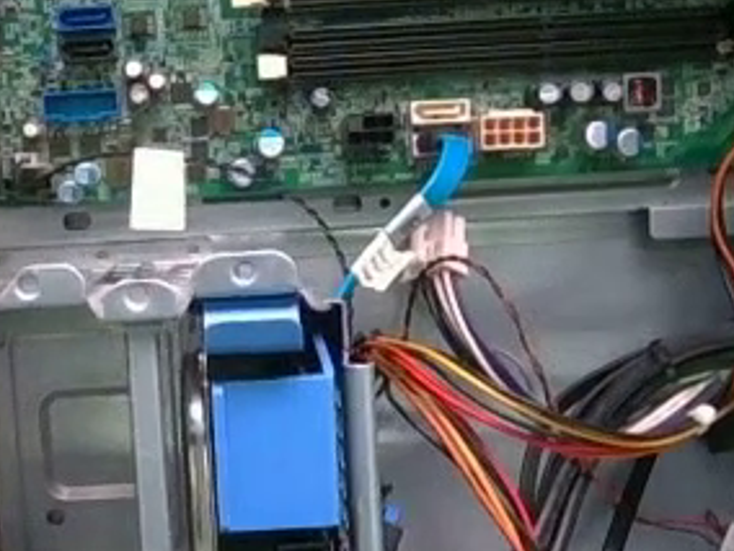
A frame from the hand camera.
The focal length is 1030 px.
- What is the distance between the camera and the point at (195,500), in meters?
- The camera is 0.184 m from the point at (195,500).
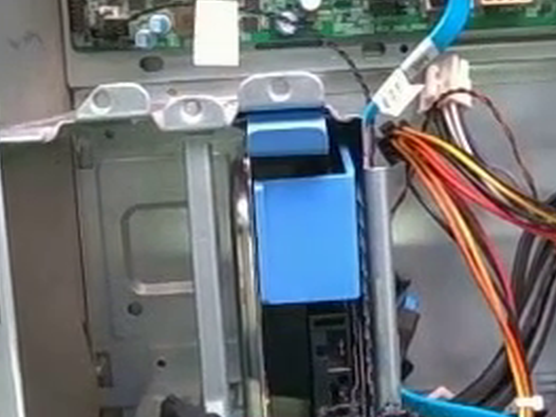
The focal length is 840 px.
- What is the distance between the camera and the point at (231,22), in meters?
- The camera is 0.263 m from the point at (231,22).
